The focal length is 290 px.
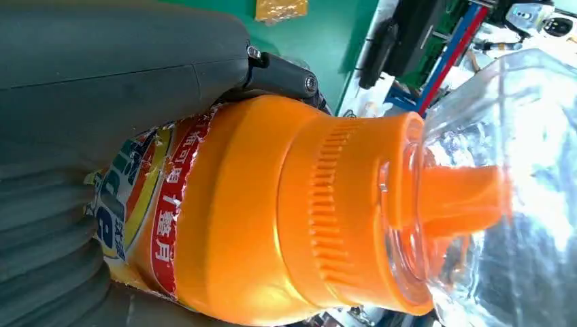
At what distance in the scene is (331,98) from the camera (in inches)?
31.37
